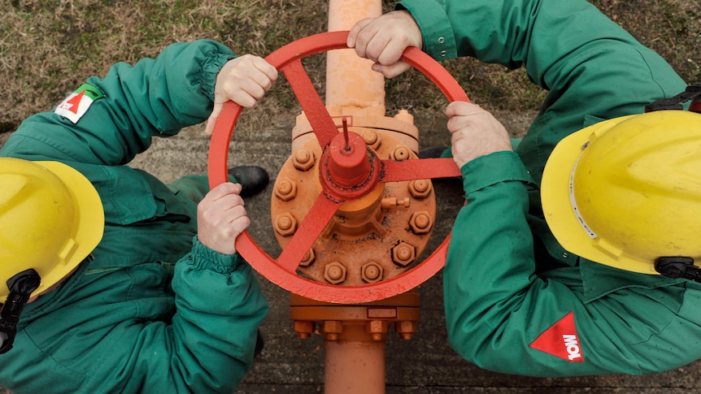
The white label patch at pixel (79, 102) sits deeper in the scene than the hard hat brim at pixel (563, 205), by 24.6 centimetres.
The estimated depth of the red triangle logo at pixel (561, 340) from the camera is 118.4 centimetres.
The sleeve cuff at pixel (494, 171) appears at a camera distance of 117.7 centimetres.
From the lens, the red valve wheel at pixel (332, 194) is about 116.3 centimetres away.
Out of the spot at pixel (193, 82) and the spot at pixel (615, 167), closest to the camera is the spot at pixel (615, 167).
